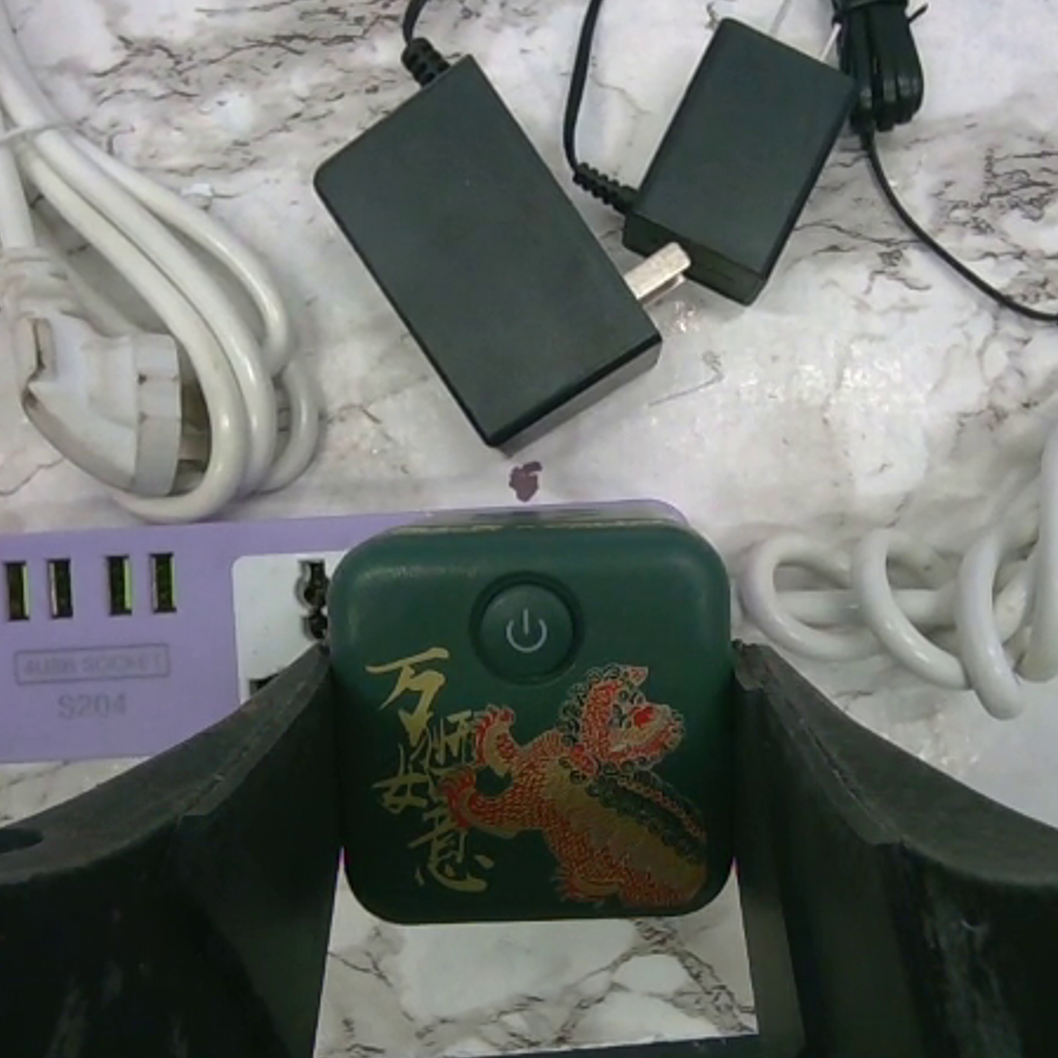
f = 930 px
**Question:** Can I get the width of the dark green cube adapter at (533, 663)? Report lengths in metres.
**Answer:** 0.053 metres.

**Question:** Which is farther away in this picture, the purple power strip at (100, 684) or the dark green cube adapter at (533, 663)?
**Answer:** The purple power strip.

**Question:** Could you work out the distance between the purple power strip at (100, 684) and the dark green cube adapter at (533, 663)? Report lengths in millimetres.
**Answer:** 119 millimetres.

